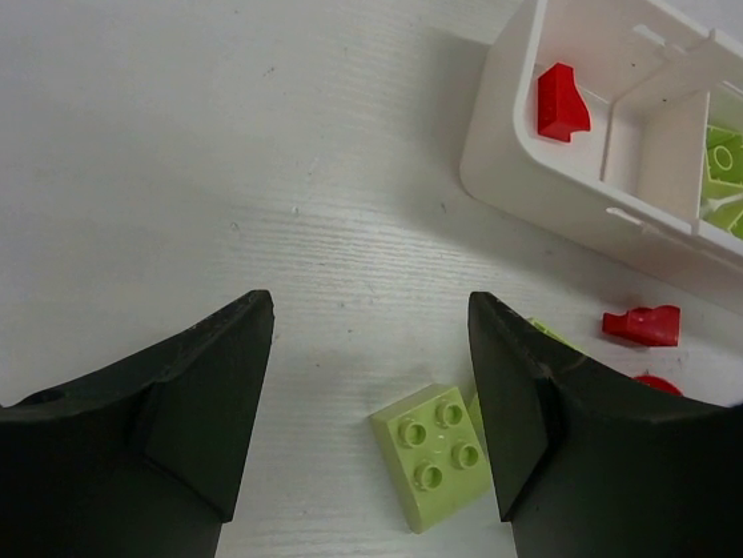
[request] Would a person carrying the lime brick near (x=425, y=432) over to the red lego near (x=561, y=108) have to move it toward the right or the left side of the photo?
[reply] right
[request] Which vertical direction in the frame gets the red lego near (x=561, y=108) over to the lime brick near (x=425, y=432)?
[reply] down
